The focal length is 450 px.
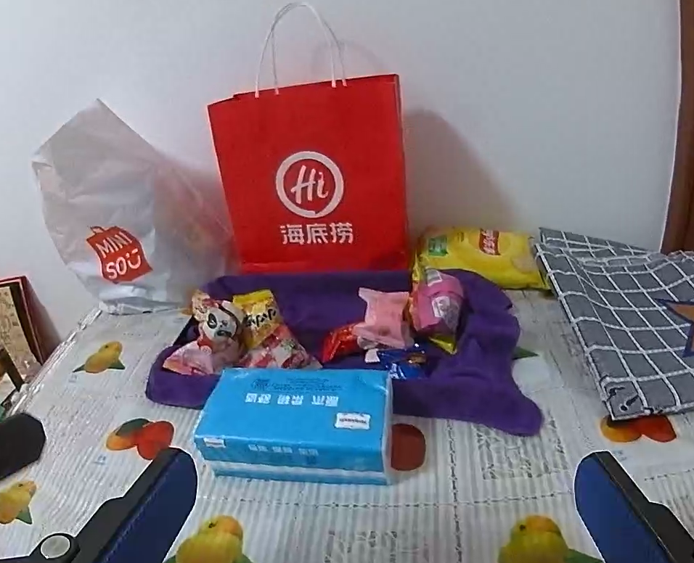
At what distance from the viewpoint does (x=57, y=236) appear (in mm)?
561

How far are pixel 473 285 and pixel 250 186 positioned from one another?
299 mm

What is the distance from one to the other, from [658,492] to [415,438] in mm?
221

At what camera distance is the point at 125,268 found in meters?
0.57

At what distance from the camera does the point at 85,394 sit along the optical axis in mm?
469

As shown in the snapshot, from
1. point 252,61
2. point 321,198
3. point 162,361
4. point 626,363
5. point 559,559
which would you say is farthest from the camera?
point 252,61

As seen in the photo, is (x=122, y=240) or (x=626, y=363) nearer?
(x=626, y=363)

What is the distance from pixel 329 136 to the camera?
1.628ft

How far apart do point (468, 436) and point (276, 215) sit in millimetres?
351

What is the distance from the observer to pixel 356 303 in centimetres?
56.5

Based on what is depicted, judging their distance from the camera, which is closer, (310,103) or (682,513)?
(682,513)

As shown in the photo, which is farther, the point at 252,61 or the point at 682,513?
the point at 252,61

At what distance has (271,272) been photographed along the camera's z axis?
0.60m

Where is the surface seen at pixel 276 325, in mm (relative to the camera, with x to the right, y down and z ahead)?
(-72, 44, 451)

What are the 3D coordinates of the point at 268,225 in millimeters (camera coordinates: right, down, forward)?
(-101, -72, 568)

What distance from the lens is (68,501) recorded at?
32.9cm

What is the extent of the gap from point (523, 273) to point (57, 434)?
23.86 inches

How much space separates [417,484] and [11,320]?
0.94 meters

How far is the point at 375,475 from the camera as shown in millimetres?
321

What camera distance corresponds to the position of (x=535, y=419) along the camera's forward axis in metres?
0.36

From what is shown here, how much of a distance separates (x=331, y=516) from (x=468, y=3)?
2.039ft

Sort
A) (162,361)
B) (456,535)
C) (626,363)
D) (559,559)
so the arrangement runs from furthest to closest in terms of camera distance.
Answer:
(162,361) → (626,363) → (456,535) → (559,559)

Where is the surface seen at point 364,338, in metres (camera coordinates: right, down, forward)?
(0.018, 0.058, 0.450)
